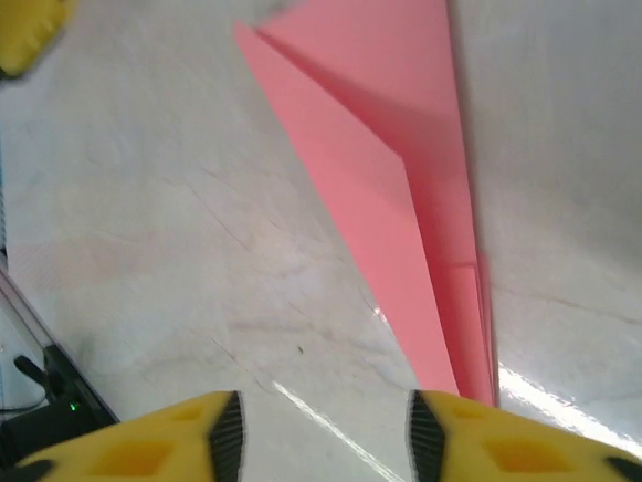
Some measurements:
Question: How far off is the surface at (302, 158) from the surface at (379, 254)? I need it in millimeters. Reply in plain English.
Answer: Looks like 56mm.

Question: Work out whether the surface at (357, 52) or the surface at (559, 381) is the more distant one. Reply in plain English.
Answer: The surface at (357, 52).

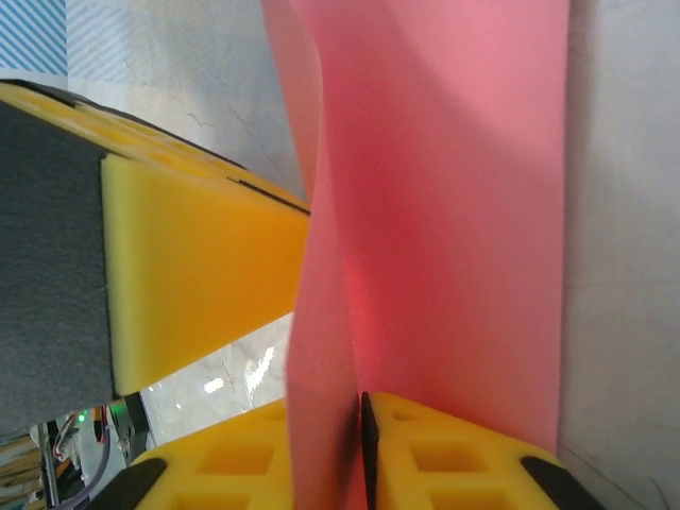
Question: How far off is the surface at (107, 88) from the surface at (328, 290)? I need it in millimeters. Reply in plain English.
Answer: Looks like 302mm.

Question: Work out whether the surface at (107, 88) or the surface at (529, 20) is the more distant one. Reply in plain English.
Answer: The surface at (107, 88).

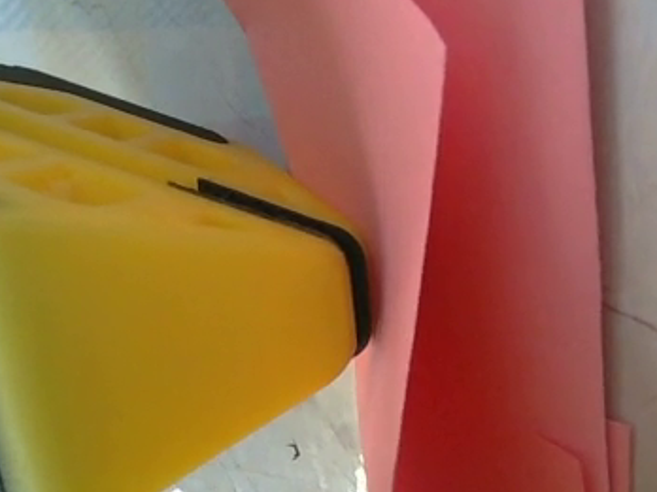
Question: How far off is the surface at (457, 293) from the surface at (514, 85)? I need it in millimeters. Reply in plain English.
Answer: Looks like 23mm.

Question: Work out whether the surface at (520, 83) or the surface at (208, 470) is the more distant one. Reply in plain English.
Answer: The surface at (208, 470).

